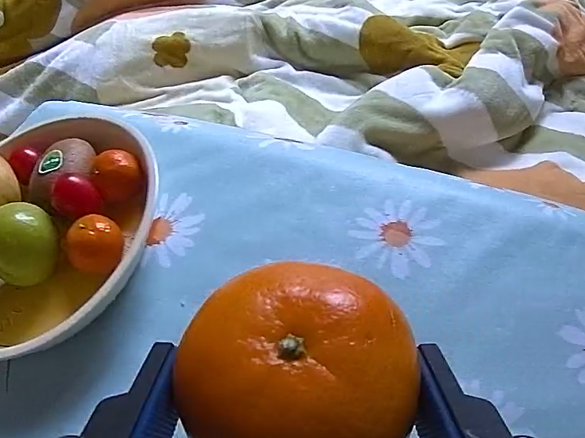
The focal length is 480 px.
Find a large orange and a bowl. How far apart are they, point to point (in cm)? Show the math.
Large orange: pixel (297, 361), depth ≈ 9.3 cm
Bowl: pixel (110, 135), depth ≈ 32.5 cm
Offset in the image plane ≈ 16.3 cm
Depth offset = 32.5 − 9.3 = 23.2 cm
Straight-line distance = √(offset in the image plane² + depth offset²) = √(16.3² + 23.2²) = 28.4 cm
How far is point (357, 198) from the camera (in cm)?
30.3
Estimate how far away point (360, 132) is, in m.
0.480
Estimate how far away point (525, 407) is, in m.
0.213
